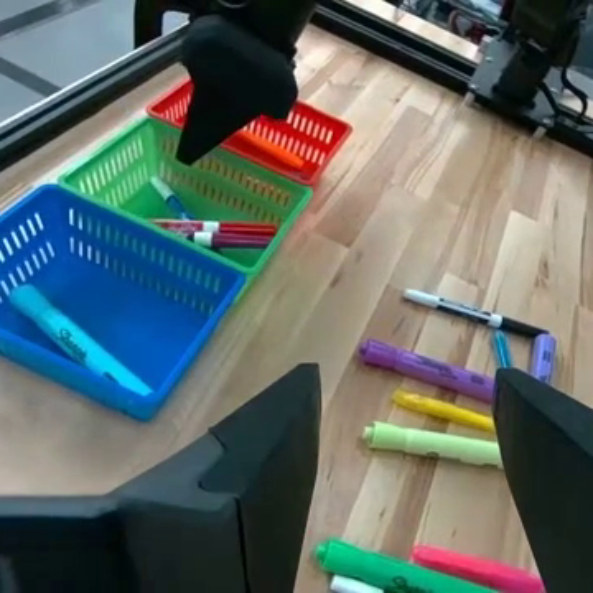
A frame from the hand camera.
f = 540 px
**Question:** Relative to the blue marker @ (x=30, y=302), is steering to the left a move away from or toward it?
**Answer:** Toward.

**Question:** If this photo were flipped left to right, which half would the part of the blue basket @ (x=144, y=290) appear in, right or left?
**Answer:** Right.

